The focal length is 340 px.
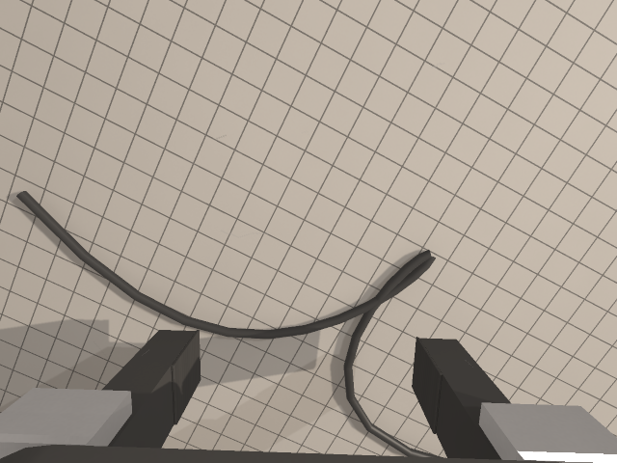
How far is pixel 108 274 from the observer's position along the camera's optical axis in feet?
0.473

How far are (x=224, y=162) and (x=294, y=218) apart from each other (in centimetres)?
3.6

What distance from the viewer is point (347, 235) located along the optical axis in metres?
0.144

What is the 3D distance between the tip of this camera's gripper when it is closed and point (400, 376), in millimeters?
56

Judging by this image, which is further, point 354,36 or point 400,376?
point 400,376

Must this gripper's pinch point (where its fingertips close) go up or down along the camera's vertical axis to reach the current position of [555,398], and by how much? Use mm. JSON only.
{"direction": "down", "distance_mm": 31}

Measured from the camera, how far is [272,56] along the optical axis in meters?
0.129

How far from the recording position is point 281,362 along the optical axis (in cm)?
15.7

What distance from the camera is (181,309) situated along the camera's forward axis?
0.151 metres

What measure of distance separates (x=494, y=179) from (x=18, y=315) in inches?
8.39

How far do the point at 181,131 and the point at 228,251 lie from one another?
0.052 metres

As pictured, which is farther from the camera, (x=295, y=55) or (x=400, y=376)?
(x=400, y=376)

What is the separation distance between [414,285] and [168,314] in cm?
10.7

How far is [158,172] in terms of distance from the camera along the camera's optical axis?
0.138 meters

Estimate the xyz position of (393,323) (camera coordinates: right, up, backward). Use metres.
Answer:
(0.038, -0.041, -0.152)

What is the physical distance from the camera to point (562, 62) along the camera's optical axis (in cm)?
12.9

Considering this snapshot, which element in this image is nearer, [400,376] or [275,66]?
[275,66]

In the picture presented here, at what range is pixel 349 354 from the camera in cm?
15.2

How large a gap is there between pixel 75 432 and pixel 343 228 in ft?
0.345

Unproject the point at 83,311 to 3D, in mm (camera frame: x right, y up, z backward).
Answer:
(-100, -35, -152)

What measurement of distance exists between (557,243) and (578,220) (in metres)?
0.012

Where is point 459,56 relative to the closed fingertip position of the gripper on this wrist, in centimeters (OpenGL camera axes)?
(5.7, 11.3, 0.0)

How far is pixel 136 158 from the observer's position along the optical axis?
5.40 inches

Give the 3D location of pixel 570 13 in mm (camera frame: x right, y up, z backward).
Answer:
(96, 80, -125)
